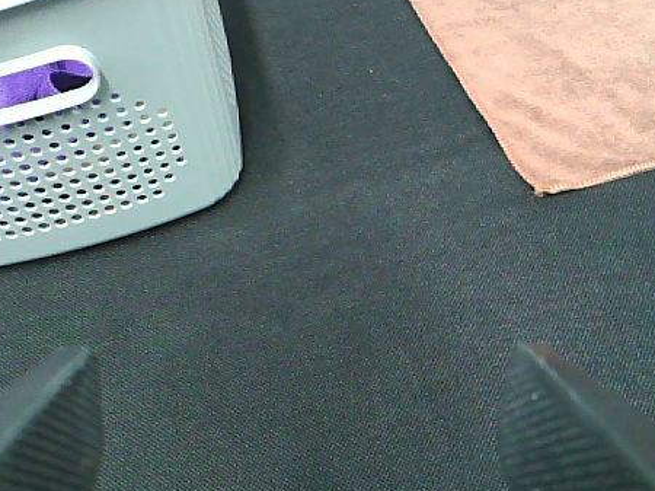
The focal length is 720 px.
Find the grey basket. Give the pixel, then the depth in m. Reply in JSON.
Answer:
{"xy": [130, 168], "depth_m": 0.416}

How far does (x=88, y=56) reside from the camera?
1.134 feet

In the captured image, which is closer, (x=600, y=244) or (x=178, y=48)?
(x=178, y=48)

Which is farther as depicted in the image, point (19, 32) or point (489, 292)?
point (489, 292)

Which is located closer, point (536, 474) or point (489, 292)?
point (536, 474)

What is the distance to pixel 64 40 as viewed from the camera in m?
0.335

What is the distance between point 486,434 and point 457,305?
0.250 feet

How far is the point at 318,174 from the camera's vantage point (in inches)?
19.21

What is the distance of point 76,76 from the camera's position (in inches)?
15.62

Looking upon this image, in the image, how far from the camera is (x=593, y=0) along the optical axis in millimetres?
569

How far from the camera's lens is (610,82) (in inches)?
20.12

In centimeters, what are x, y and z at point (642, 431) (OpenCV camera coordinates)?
(3.9, 2.3, 9.2)

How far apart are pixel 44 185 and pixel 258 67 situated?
21.8 cm

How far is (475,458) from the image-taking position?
36.3 centimetres

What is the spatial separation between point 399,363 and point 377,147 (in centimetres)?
16.6

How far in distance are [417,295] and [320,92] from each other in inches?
7.65

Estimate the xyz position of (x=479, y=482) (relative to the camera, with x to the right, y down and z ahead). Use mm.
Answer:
(73, 113, 356)

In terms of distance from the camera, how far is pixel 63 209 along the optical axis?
427 millimetres
